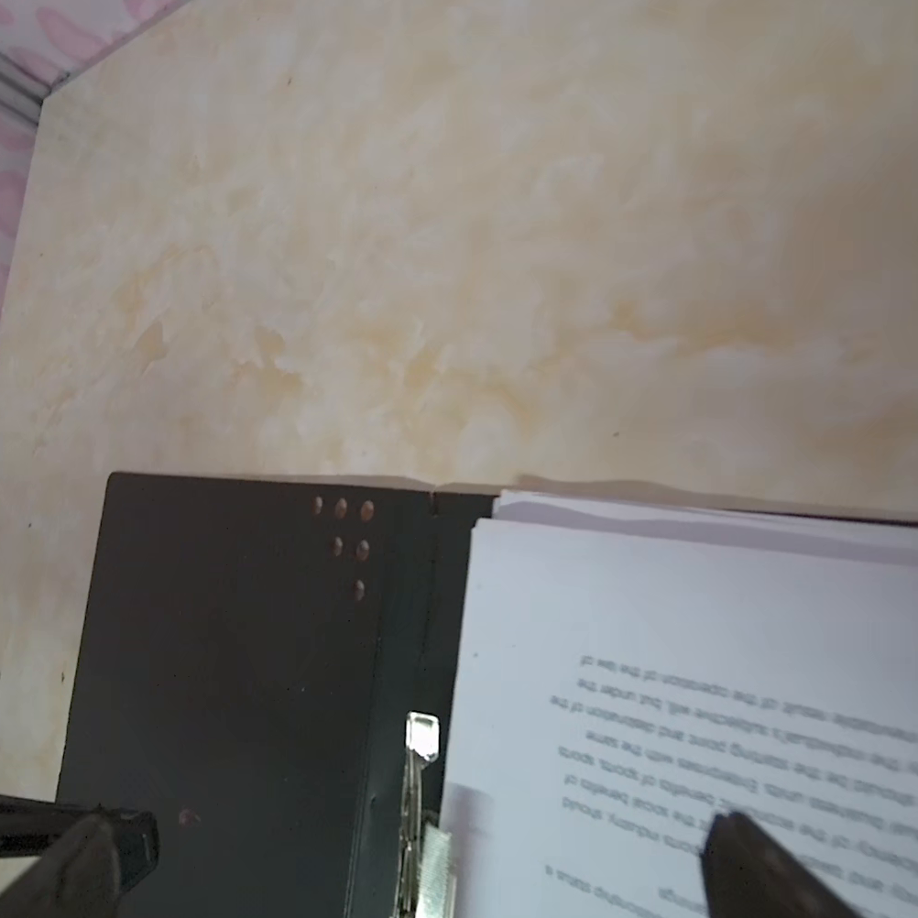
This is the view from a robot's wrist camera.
For someone opposite the camera, to bring the metal spine clip at (x=424, y=861) closer to the files at (x=866, y=633), should I say move it to your left or right?
a) right
b) left
b
Does the files at (x=866, y=633) appear somewhere other than right of the photo's centre?
a) no
b) yes
a
